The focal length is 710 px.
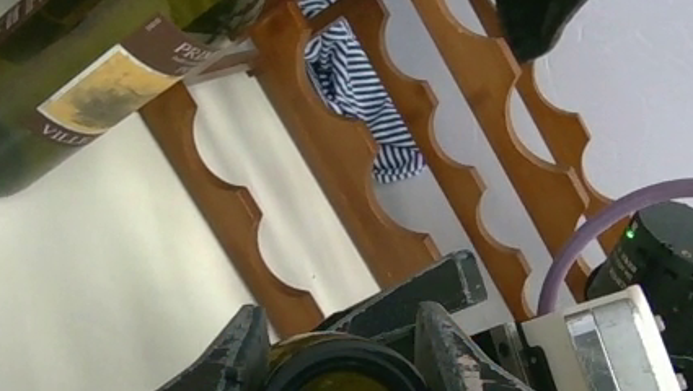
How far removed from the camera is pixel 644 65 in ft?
2.557

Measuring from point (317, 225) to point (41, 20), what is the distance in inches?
16.09

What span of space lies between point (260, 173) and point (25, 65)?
0.334 m

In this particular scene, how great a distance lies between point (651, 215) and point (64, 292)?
32.0cm

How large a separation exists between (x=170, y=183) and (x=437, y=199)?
0.427 metres

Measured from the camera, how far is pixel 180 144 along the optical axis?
21.40 inches

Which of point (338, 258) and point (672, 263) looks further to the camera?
point (338, 258)

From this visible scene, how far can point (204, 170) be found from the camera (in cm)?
55.0

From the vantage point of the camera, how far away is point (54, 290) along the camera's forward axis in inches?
16.01

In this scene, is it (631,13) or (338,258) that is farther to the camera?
(631,13)

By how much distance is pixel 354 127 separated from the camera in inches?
19.43

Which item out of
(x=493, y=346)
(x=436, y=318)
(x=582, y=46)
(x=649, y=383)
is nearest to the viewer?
(x=436, y=318)

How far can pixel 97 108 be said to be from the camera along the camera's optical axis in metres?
0.344

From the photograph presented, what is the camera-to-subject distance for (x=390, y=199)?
91.4cm

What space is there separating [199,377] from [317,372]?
0.057 feet

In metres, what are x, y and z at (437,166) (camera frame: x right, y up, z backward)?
(0.090, 0.027, -0.697)

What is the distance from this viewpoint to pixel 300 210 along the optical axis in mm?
688

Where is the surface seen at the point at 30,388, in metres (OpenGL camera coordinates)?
(-0.166, -0.101, -0.365)

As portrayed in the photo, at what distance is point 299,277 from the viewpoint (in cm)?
63.0

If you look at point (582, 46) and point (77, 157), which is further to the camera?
point (582, 46)

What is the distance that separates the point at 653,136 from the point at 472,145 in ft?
0.671

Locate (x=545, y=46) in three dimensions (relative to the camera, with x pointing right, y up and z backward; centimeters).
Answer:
(17.2, 12.8, -61.2)

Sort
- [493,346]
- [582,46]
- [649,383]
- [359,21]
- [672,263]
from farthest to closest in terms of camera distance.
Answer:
[582,46] → [359,21] → [672,263] → [493,346] → [649,383]
